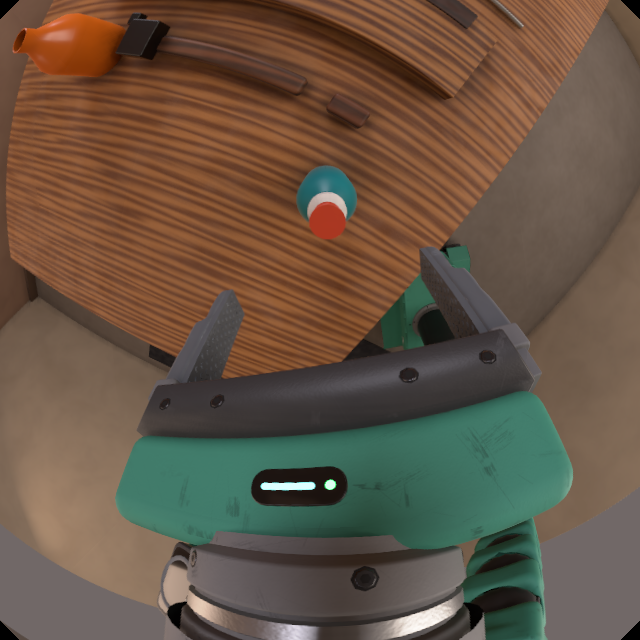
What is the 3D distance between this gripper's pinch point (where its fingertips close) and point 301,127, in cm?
24.5

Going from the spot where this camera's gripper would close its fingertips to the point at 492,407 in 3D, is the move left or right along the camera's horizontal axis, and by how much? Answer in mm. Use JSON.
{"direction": "right", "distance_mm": 32}

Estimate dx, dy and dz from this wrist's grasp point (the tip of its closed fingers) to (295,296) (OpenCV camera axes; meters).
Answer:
(-0.042, -0.015, 0.266)

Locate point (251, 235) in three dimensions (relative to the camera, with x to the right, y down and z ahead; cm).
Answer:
(-9.8, -12.0, 35.5)

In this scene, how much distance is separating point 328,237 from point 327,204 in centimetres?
2.5

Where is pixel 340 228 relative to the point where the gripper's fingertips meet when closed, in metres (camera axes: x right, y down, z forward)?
(0.011, -0.043, 0.029)

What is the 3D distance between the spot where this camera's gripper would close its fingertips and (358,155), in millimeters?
234

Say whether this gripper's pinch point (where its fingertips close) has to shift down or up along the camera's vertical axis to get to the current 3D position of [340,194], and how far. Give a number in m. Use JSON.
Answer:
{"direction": "up", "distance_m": 0.091}

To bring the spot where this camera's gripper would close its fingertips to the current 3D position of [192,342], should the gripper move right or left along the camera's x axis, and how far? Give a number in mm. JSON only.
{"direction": "left", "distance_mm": 65}

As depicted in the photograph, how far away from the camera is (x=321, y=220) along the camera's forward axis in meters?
0.18

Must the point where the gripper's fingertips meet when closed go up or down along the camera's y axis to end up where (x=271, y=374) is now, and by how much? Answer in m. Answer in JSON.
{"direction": "down", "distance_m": 0.037}

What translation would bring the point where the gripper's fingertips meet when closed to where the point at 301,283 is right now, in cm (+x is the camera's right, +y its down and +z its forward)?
(-3.2, -3.4, 25.2)

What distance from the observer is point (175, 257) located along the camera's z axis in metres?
0.37

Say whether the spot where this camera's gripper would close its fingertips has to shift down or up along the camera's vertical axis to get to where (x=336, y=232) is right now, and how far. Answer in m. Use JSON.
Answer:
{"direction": "up", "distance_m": 0.041}

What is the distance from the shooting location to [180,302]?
1.398 feet

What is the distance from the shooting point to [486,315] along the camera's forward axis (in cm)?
8.2

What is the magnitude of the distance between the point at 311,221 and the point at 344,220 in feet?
0.08

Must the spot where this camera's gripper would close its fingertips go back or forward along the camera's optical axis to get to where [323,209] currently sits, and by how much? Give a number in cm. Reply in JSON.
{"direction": "forward", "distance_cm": 2.1}

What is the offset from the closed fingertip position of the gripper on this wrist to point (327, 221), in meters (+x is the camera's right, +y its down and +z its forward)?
(0.002, -0.047, 0.026)
